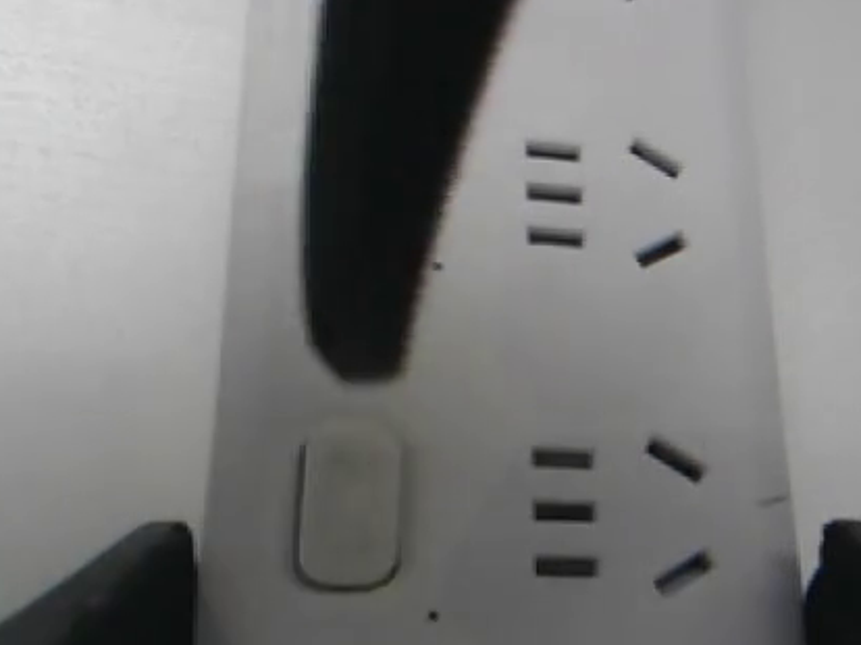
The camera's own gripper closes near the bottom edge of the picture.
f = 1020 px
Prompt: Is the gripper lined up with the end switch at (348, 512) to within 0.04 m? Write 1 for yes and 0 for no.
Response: 1

